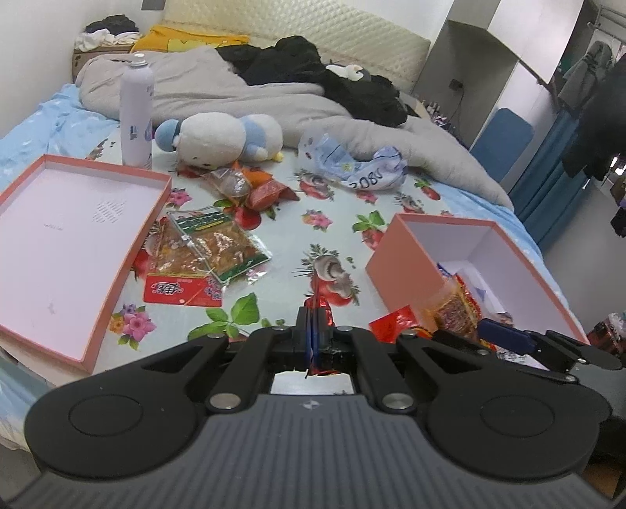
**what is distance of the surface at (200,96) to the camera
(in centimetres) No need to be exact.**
63

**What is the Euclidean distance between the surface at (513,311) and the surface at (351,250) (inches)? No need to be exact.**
15

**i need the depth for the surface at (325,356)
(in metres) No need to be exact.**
0.10

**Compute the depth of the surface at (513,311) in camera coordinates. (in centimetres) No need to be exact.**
50

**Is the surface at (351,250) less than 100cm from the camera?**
Yes

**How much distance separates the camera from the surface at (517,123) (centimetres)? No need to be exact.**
141

